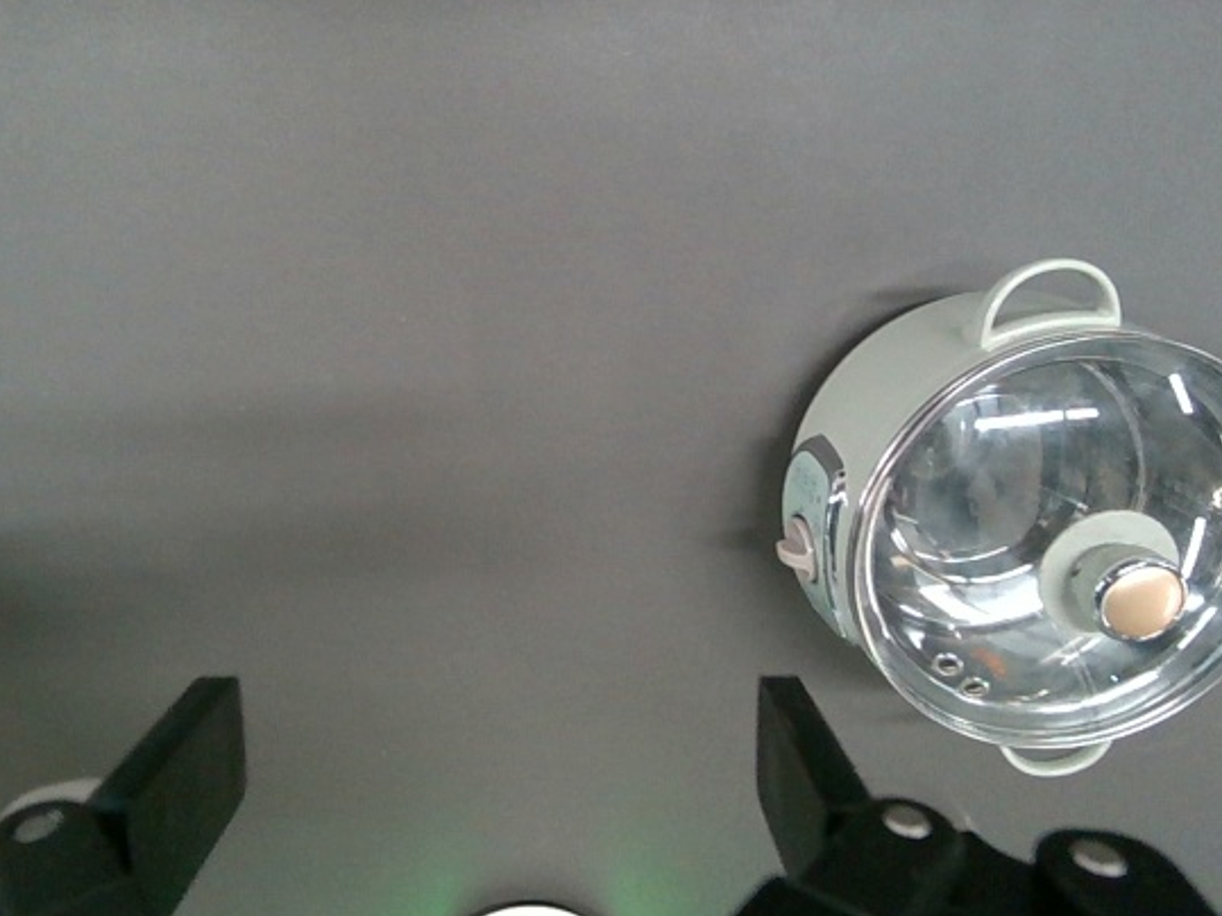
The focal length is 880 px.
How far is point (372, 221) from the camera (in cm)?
54.5
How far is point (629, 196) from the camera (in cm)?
54.3
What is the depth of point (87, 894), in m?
0.091
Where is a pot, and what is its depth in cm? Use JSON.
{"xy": [1021, 490], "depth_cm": 54.3}
